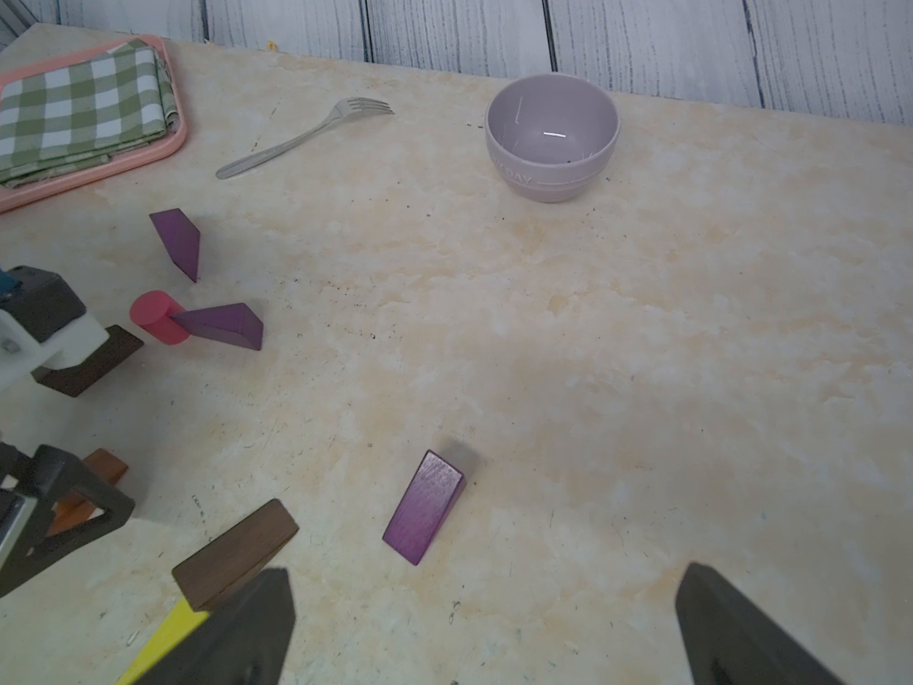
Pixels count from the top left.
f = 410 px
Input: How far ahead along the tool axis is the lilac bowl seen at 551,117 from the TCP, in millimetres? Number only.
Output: 363
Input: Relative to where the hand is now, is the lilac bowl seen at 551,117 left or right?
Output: right
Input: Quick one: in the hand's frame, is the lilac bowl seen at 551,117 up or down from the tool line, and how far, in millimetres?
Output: up by 94
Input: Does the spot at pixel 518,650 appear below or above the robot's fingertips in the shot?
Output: below
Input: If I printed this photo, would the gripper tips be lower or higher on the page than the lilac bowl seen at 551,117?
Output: lower
